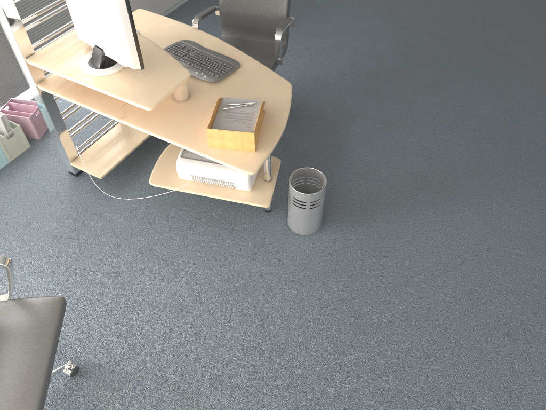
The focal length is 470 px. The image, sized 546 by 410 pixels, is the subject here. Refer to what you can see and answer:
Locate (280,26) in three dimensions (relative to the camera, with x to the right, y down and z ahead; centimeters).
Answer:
(4, -110, 292)

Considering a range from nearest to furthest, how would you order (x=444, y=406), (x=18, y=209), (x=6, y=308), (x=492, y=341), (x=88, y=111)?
1. (x=6, y=308)
2. (x=444, y=406)
3. (x=492, y=341)
4. (x=18, y=209)
5. (x=88, y=111)

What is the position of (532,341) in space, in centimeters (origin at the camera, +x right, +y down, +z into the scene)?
(132, 70, 241)

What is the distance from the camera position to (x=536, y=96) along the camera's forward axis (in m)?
3.75

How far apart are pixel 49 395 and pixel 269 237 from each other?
1.39 metres

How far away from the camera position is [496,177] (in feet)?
10.4

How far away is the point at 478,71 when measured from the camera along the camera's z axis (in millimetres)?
3981

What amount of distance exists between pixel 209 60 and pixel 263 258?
1.18 meters

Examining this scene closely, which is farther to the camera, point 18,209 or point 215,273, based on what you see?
point 18,209

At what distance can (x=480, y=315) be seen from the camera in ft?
8.20

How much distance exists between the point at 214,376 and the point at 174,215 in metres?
1.06

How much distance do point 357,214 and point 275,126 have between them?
90 centimetres

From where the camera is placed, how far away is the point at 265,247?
279cm

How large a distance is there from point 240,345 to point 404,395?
2.69 feet

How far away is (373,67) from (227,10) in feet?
4.64

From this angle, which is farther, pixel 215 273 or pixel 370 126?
pixel 370 126

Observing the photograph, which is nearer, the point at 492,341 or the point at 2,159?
the point at 492,341

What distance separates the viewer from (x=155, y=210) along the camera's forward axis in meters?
2.97

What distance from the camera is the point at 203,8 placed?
467 centimetres

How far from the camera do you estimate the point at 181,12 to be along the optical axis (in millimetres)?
4620

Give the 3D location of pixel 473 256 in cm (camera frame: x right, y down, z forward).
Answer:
(116, 30, 275)

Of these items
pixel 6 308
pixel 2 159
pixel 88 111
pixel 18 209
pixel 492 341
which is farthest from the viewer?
pixel 88 111

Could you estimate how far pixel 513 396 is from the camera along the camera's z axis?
7.31 ft
